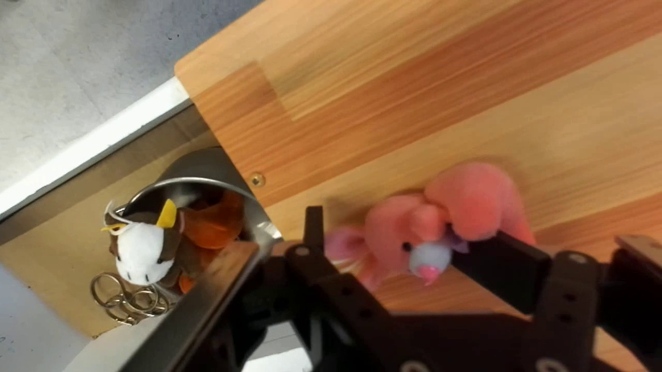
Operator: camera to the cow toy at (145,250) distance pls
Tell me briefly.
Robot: About 22.5 centimetres.
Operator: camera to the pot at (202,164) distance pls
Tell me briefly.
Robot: About 24.3 centimetres.
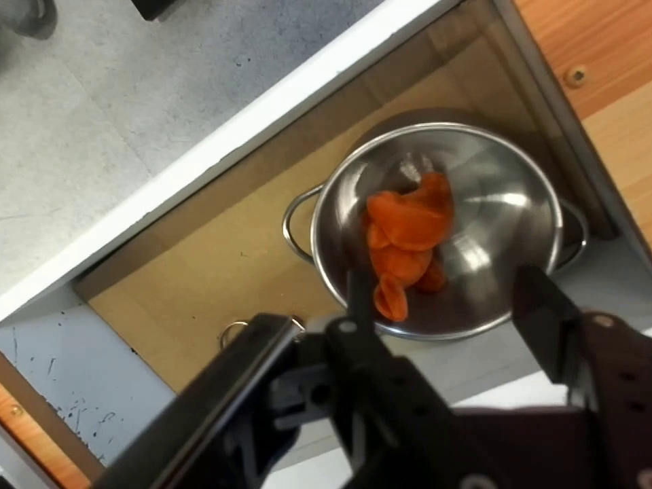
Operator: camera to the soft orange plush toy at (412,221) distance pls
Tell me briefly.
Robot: About 24.7 centimetres.
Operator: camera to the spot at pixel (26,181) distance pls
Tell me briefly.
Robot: About 99.0 centimetres.
